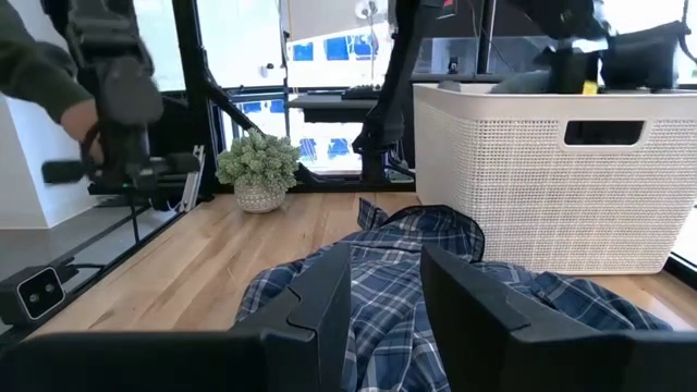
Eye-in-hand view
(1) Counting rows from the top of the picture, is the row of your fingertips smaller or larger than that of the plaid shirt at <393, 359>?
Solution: Smaller
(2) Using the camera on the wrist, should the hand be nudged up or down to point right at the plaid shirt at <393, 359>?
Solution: Down
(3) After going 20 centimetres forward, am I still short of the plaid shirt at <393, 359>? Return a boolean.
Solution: False
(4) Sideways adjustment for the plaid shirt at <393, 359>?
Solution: 1.8 centimetres right
